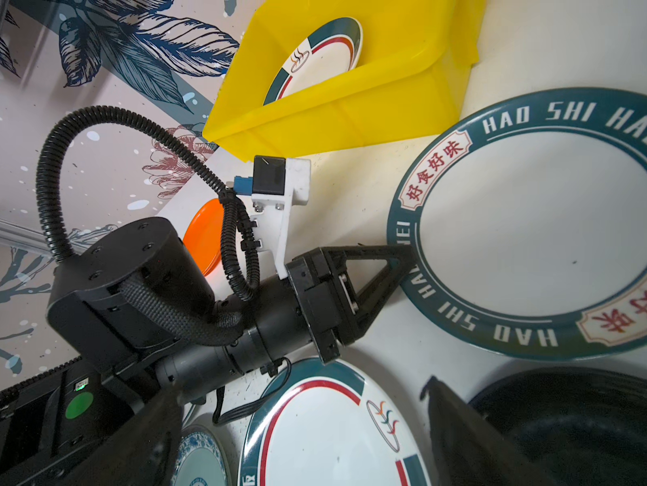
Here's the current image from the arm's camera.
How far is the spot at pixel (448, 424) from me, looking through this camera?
8.5 centimetres.
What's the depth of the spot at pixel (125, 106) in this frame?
53.3 centimetres.
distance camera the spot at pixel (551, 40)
23.7 centimetres.
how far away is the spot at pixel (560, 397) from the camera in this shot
15.7 centimetres.
